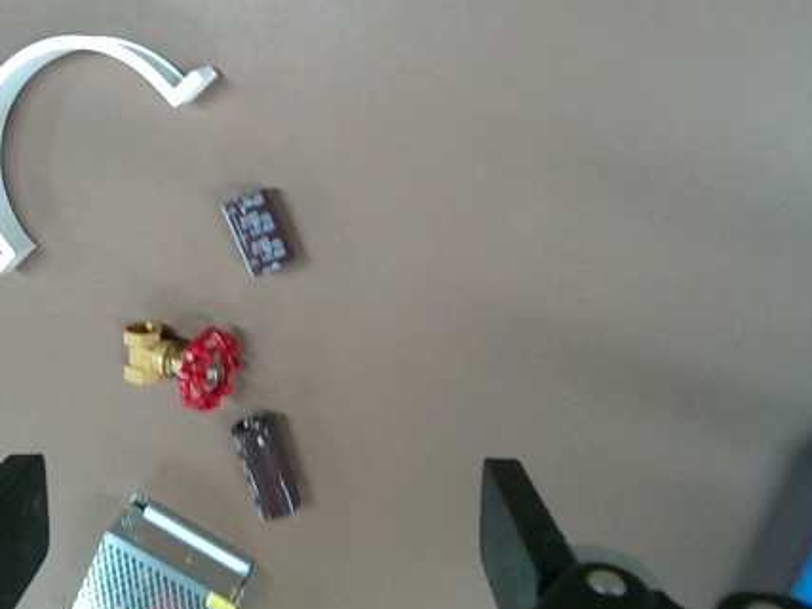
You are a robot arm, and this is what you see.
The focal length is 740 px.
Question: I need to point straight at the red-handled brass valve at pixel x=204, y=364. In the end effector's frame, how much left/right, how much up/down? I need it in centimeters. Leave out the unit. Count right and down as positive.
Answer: [-5.3, 4.8]

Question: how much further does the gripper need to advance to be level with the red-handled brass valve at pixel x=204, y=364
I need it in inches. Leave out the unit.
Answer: 10.7

